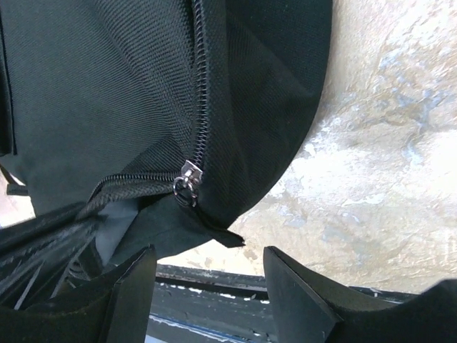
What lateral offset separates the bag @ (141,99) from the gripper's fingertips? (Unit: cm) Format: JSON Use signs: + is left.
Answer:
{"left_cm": 3.6}
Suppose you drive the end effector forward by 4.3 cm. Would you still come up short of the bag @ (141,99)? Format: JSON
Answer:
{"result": true}
